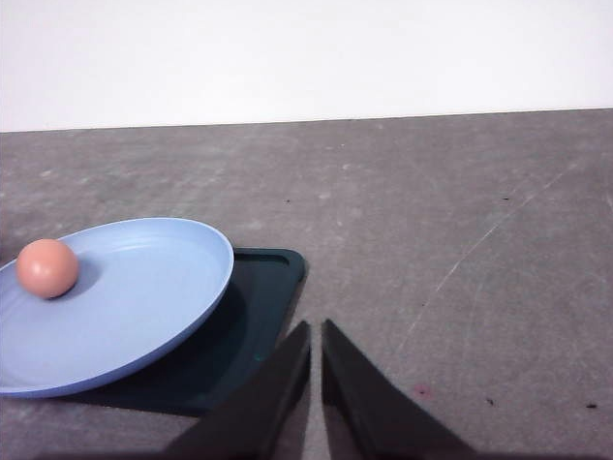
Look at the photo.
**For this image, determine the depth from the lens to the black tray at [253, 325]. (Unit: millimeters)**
309 millimeters.

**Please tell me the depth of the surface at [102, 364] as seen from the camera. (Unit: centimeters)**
28.8 centimeters.

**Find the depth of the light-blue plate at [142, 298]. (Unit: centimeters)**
34.2 centimeters.

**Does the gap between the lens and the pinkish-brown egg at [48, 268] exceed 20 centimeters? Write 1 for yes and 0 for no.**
1

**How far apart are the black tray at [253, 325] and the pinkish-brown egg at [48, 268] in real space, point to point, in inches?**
6.4 inches.

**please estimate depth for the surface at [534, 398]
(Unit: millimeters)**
244 millimeters.

